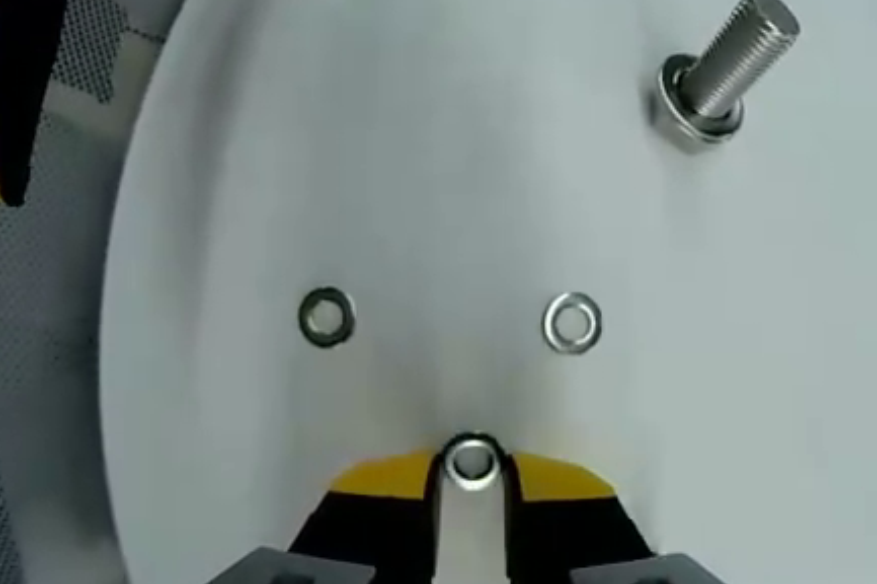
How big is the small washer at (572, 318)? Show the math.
True span ≈ 1.9 cm
Endpoints: (572, 293), (572, 353)
Span in the image = 353 - 293 = 60 px
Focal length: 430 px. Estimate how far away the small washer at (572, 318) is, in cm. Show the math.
Depth = focal length * true span / span in the image = 430 * 1.9 / 60 = 13.6 cm
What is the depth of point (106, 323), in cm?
13.6
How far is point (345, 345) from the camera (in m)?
0.132
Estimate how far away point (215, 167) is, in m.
0.146
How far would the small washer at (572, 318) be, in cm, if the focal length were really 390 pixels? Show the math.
Depth = focal length * true span / span in the image = 390 * 1.9 / 60 = 12.3 cm
